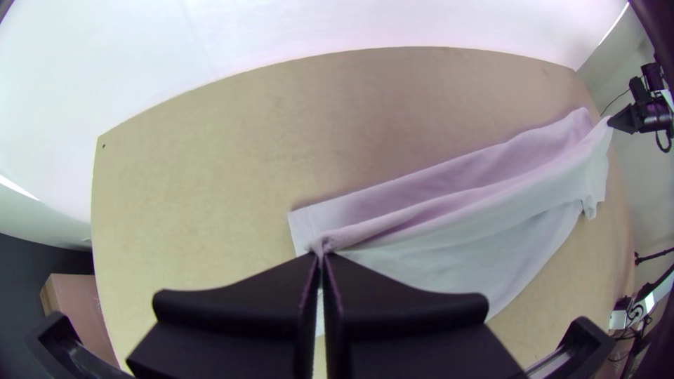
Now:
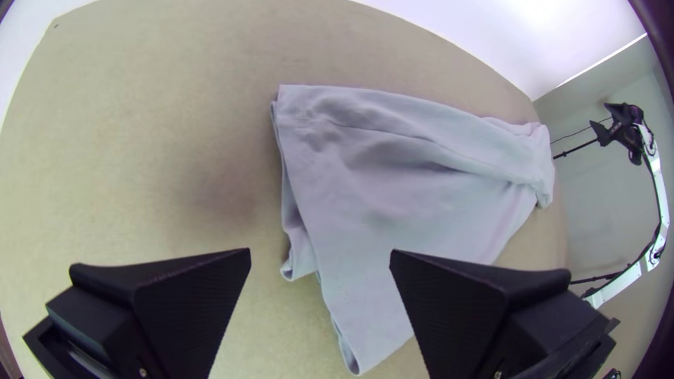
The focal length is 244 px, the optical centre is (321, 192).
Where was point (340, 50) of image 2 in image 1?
[345, 126]
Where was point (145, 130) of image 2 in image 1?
[208, 243]
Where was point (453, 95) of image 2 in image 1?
[474, 123]
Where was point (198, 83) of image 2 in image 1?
[234, 200]
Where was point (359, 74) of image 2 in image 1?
[365, 148]
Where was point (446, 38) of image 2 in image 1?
[464, 46]
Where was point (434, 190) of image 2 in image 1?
[435, 253]
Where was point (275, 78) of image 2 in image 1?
[290, 181]
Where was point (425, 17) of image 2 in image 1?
[434, 32]
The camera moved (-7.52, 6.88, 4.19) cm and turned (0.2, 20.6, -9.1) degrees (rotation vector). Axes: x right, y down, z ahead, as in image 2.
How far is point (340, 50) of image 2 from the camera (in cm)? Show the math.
Same point in image 1: (345, 126)
Lens distortion: too large to triangulate
Depth by eye ≈ 21.3 cm
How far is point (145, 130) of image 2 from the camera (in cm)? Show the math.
Same point in image 1: (208, 243)
Lens distortion: too large to triangulate
Depth by eye ≈ 12.7 cm
